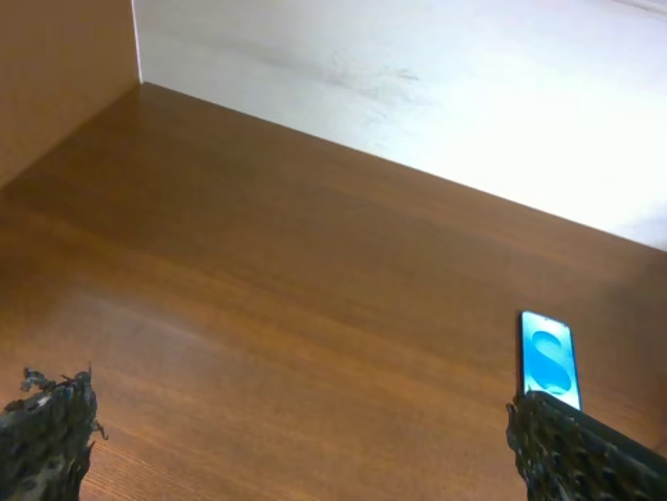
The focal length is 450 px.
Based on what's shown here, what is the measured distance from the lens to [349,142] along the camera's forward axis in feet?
2.949

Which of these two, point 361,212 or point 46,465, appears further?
point 361,212

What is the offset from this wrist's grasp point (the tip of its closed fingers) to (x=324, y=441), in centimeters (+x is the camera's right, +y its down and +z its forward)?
(-0.5, 17.3, 39.3)

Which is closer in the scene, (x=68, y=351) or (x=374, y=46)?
(x=68, y=351)

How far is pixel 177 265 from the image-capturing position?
1.989ft

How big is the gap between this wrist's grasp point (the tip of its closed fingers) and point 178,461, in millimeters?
415

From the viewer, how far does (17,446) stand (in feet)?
0.241

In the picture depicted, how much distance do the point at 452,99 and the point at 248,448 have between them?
651mm

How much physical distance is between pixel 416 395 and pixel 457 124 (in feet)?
1.652

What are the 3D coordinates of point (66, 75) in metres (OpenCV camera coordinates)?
(-0.428, -0.279, 0.698)

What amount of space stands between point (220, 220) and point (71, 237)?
0.675 feet

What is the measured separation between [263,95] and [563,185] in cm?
59.4

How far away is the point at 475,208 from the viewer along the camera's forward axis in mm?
861

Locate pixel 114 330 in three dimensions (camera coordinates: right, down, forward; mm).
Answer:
(-259, 95, 520)

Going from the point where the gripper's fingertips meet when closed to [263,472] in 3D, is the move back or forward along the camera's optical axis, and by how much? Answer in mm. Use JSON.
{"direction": "forward", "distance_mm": 357}

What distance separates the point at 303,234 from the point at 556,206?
20.37 inches

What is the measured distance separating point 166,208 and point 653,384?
2.477 feet

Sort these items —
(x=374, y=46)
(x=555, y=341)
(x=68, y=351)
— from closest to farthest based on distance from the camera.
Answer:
(x=68, y=351) < (x=555, y=341) < (x=374, y=46)

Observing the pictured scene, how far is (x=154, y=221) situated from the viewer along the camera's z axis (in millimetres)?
652

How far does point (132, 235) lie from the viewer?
24.57 inches

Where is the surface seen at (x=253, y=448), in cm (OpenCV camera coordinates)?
(-8.4, 20.7, 46.6)

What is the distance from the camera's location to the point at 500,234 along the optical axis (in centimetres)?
82.0

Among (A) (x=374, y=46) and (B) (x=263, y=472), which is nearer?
(B) (x=263, y=472)

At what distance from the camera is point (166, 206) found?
0.680m

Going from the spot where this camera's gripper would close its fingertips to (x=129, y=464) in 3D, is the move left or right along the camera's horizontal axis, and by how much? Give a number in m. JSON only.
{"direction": "left", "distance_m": 0.193}

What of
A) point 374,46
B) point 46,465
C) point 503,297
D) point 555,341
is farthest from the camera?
point 374,46

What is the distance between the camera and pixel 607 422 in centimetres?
59.4
